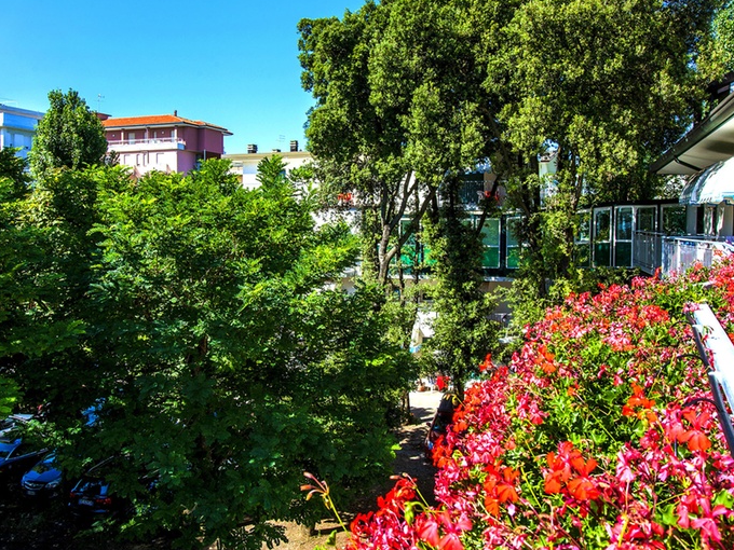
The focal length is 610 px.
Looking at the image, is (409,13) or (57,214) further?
(409,13)

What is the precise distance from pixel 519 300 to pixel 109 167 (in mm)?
13372

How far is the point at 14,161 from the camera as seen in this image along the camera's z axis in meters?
13.4

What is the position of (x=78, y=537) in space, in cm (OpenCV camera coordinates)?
(-610, 555, 1282)

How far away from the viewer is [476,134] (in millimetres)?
18050

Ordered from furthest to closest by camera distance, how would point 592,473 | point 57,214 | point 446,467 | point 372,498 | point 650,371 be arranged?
point 372,498, point 57,214, point 650,371, point 446,467, point 592,473

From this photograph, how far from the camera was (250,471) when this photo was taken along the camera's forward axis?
9.90 metres

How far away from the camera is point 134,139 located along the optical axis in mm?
54906

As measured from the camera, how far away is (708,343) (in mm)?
3010

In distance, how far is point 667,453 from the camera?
2626mm

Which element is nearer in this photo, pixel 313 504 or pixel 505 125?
pixel 313 504

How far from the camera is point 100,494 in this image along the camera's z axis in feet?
46.7

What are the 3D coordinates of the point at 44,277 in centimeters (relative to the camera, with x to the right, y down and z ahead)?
(-540, 4, 1013)

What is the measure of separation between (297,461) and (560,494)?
924 cm

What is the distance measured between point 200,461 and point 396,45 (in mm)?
13414

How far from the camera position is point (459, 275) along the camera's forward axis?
21.8m

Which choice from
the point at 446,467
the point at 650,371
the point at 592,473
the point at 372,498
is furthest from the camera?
the point at 372,498

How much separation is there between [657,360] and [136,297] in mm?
8835

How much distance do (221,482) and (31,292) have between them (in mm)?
4284

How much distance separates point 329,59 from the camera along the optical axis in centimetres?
2143

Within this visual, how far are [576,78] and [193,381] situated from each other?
12105 millimetres

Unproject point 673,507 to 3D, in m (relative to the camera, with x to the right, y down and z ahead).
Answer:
(1.08, 0.82, 2.21)

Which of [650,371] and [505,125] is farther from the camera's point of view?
[505,125]
